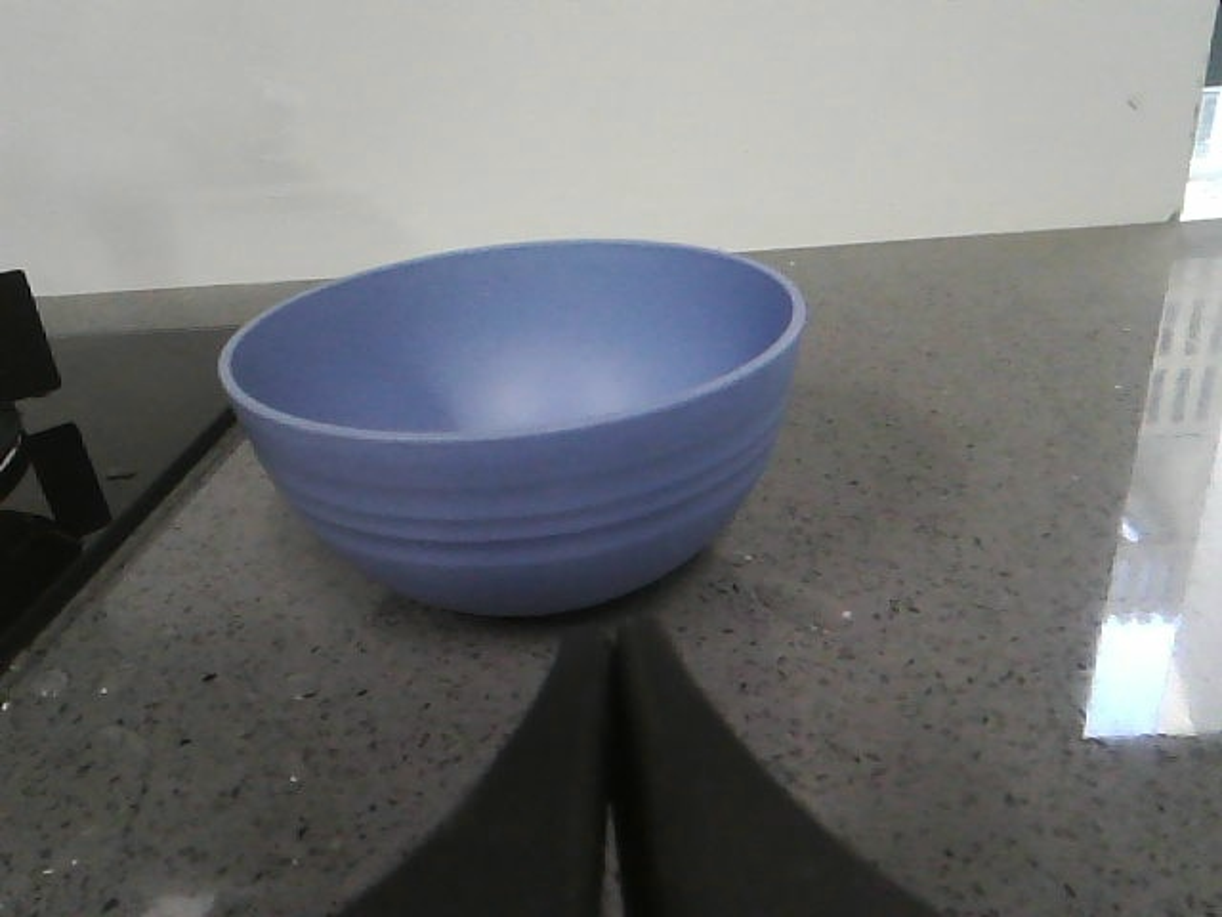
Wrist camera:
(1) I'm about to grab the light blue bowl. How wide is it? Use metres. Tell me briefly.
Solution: That'd be about 0.121 m.
